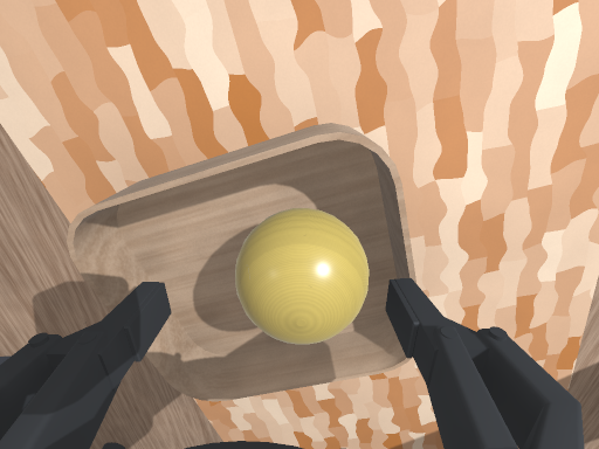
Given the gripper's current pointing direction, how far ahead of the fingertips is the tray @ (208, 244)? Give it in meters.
0.033 meters.
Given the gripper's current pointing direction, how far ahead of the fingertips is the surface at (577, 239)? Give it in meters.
0.031 meters.
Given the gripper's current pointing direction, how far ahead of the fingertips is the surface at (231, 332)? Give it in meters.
0.037 meters.
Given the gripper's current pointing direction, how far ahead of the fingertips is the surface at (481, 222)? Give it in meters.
0.032 meters.
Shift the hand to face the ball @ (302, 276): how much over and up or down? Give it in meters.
Right: 0.010 meters; up: 0.024 meters.
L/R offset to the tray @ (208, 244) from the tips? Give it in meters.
Left: 0.039 meters.
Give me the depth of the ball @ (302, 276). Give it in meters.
0.089 meters.
